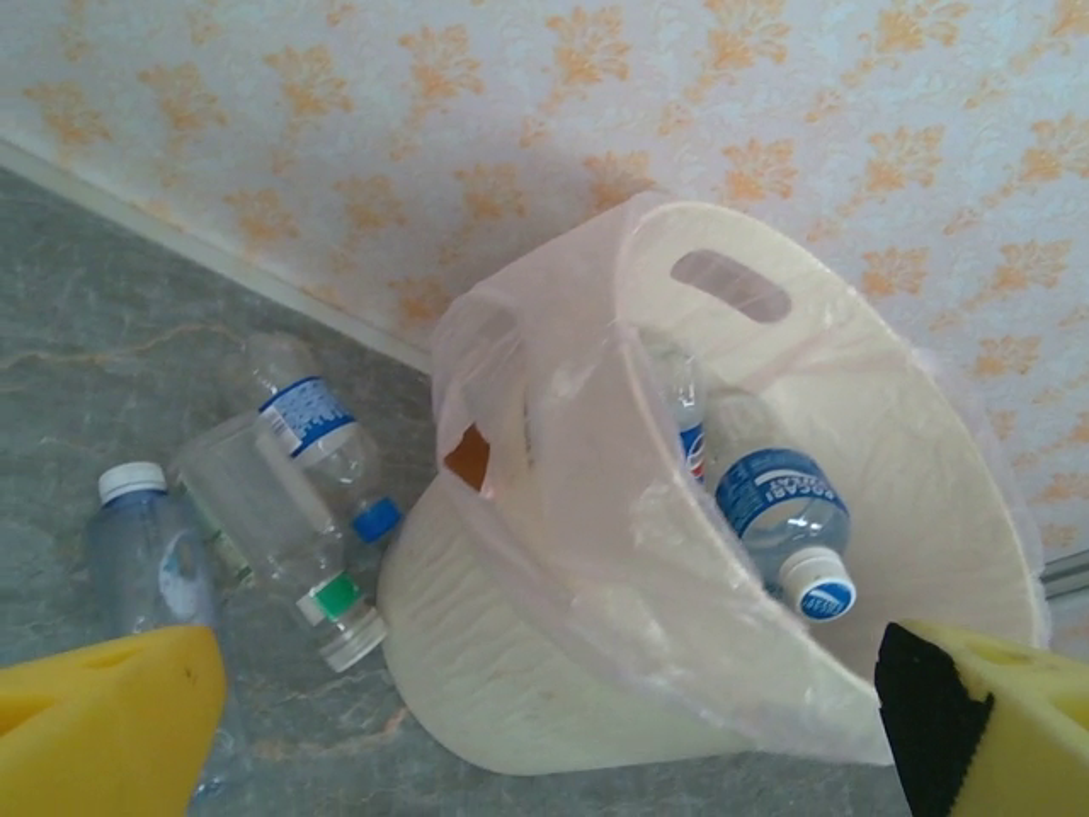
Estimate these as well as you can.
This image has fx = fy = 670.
<question>Set the gripper width for the blue label near <303, 412>: how wide is it?</question>
<answer>4.5cm</answer>
